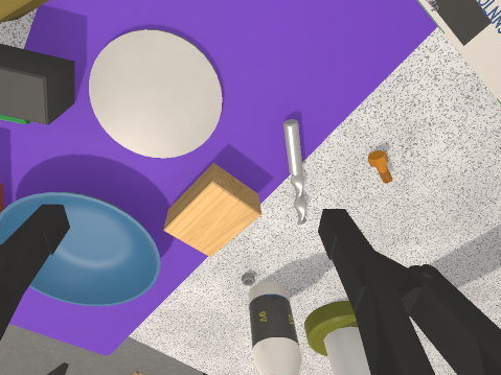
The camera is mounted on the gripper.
**gripper has to go left to reach the drill bit? Reply YES or NO.**
NO.

**How far is the block near (0,78) from my fingertips?**
14.7 centimetres.

**Which is the closer one to the gripper tips, the spot at pixel (81,329) or the bolt?**
The bolt.

**You're looking through the wrist camera. How would you move to aim straight at the bowl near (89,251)?**
12.1 centimetres left, 15.1 centimetres down.

**Where's the coaster near (155,93) relative to the claw, left or right?**
Left.

**fingertips to the spot at pixel (484,0), full move in tool frame pls**
17.5 centimetres right, 7.5 centimetres up, 12.1 centimetres forward.

**Measured only along the gripper's pointing direction, how far away from the fingertips is the bowl?**
12.4 centimetres.

